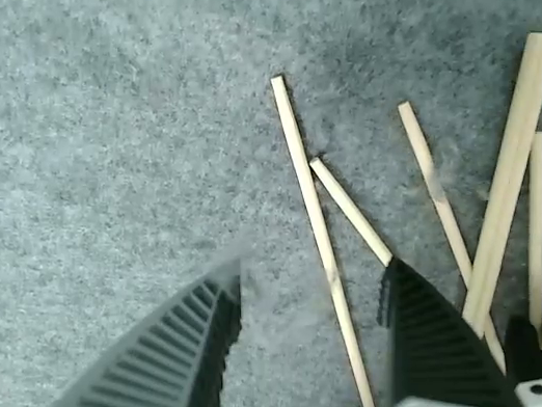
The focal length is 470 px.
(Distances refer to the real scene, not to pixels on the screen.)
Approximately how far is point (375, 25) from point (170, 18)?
0.073m

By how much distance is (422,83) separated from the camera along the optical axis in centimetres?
17.8

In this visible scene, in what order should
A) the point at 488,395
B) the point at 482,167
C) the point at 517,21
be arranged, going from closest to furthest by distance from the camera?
the point at 488,395 → the point at 517,21 → the point at 482,167

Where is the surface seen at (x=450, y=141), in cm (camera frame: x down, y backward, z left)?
(-2.5, -18.7, -7.2)

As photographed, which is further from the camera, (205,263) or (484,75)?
(205,263)

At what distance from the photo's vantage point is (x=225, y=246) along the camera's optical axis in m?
0.206

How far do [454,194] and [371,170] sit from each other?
3.7 cm

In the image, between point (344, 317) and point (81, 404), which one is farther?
point (344, 317)

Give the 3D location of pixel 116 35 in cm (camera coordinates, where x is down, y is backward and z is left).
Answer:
(-6.0, -17.0, 5.6)

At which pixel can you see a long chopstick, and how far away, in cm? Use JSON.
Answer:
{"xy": [327, 262], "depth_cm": 20.5}

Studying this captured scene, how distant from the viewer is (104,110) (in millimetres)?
181

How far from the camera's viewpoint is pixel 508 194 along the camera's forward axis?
19.2 cm

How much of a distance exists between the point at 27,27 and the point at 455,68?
0.157 m

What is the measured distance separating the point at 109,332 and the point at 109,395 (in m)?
0.154

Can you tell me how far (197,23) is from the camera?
0.552 ft

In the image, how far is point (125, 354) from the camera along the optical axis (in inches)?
3.62

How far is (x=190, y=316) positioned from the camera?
0.340ft

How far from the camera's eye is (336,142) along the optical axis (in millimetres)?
187
